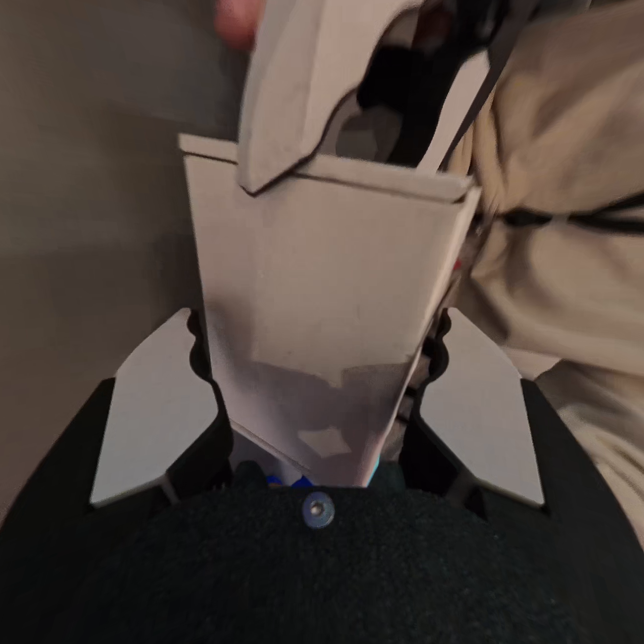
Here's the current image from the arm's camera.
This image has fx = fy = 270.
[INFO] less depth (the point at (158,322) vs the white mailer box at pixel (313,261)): The white mailer box at pixel (313,261).
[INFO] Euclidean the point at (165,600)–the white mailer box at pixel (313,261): 85 millimeters.
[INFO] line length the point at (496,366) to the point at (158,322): 167 millimeters.
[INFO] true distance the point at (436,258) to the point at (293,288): 51 millimeters.
